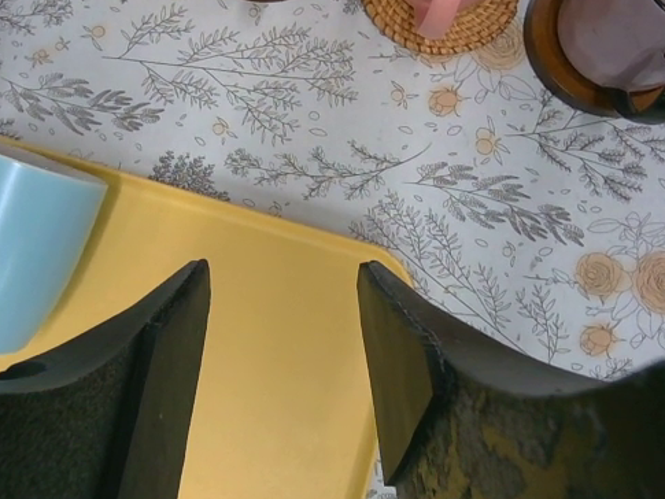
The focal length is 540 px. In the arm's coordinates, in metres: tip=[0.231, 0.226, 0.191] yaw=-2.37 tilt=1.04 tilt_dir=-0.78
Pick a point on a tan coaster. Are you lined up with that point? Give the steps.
Tan coaster: pixel (483, 22)
Where the gripper would land, going straight down: (300, 286)
Offset right in the picture ~ 0.121 m
Offset up in the picture ~ 0.167 m
Picture right, in the arm's axes = (cos(yaw), sin(yaw)) = (cos(-2.37), sin(-2.37)) = (-0.717, -0.697)
Picture up, in the arm's axes = (-sin(yaw), cos(yaw)) = (0.697, -0.717)
Move = offset right * picture right + offset up * picture up = 0.121 * (-0.717, -0.697) + 0.167 * (0.697, -0.717) = (0.030, -0.204) m
Goal = tip + move = (0.231, 0.226) + (0.030, -0.204) = (0.261, 0.022) m
Length of the move = sqrt(0.030**2 + (-0.204)**2) = 0.206 m
Lined up (within 0.02 m)? 0.206 >= 0.02, so no
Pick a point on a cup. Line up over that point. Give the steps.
Cup: pixel (11, 214)
Where the gripper would land, going straight down: (300, 286)
Offset right in the picture ~ -0.138 m
Offset up in the picture ~ 0.033 m
Picture right, in the arm's axes = (cos(yaw), sin(yaw)) = (cos(-2.37), sin(-2.37)) = (-0.717, -0.697)
Picture up, in the arm's axes = (-sin(yaw), cos(yaw)) = (0.697, -0.717)
Move = offset right * picture right + offset up * picture up = -0.138 * (-0.717, -0.697) + 0.033 * (0.697, -0.717) = (0.122, 0.073) m
Goal = tip + move = (0.231, 0.226) + (0.122, 0.073) = (0.353, 0.299) m
Length of the move = sqrt(0.122**2 + 0.073**2) = 0.142 m
Lined up before the move (within 0.02 m)? 0.142 >= 0.02, so no
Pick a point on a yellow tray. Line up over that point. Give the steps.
Yellow tray: pixel (283, 431)
Where the gripper would land, going straight down: (300, 286)
Offset right in the picture ~ -0.010 m
Offset up in the picture ~ -0.085 m
Picture right, in the arm's axes = (cos(yaw), sin(yaw)) = (cos(-2.37), sin(-2.37)) = (-0.717, -0.697)
Picture up, in the arm's axes = (-sin(yaw), cos(yaw)) = (0.697, -0.717)
Move = offset right * picture right + offset up * picture up = -0.010 * (-0.717, -0.697) + (-0.085) * (0.697, -0.717) = (-0.052, 0.068) m
Goal = tip + move = (0.231, 0.226) + (-0.052, 0.068) = (0.179, 0.294) m
Length of the move = sqrt((-0.052)**2 + 0.068**2) = 0.086 m
Lined up before the move (within 0.02 m)? 0.086 >= 0.02, so no
